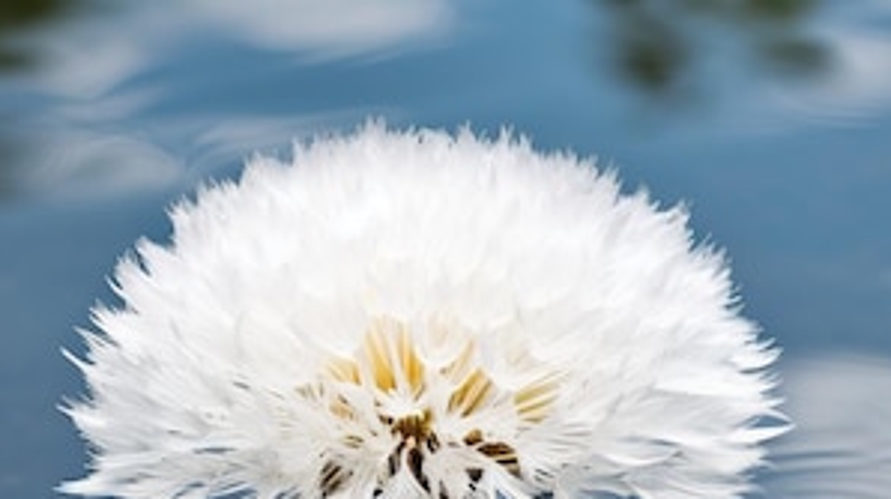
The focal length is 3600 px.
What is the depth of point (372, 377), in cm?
22.4
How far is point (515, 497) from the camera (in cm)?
22.4
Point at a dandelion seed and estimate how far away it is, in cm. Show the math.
Pixel: (420, 372)
Edges: (67, 407), (766, 360)
Apparent size = sqrt((766 - 67)**2 + (407 - 360)**2) = 701 px
Actual size ~ 4.4 cm
Depth = focal length * actual size / apparent size = 3600 * 4.4 / 701 = 22.6 cm
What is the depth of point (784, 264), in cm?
29.8
